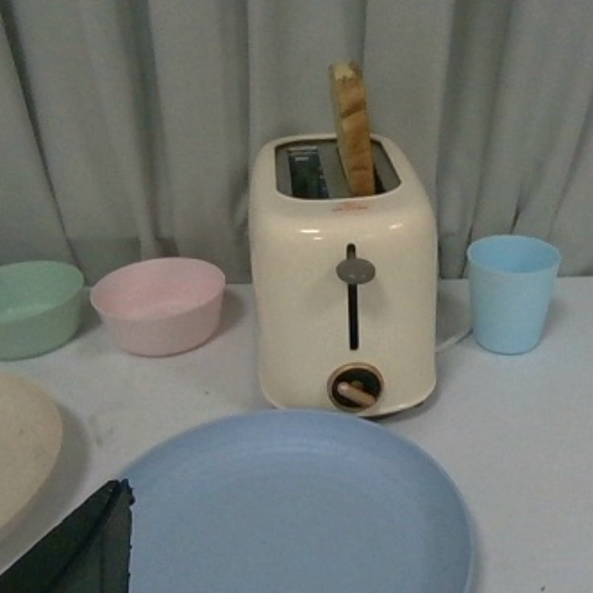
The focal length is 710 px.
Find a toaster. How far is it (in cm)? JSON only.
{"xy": [343, 267], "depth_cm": 44.4}
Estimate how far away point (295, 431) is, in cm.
49.4
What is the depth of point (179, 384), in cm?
57.8
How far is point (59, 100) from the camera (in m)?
0.625
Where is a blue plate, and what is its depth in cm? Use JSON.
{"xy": [304, 556], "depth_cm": 41.6}
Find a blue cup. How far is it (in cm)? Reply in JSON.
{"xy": [495, 267], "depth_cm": 62.2}
